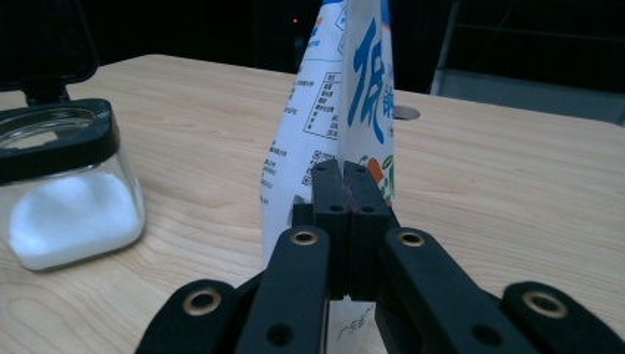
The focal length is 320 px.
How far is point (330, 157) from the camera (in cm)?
12.5
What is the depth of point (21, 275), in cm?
19.6
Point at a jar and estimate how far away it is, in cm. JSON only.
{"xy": [72, 210], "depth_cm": 18.6}
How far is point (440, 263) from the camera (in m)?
0.064
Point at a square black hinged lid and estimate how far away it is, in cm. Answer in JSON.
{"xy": [49, 58], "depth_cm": 20.8}
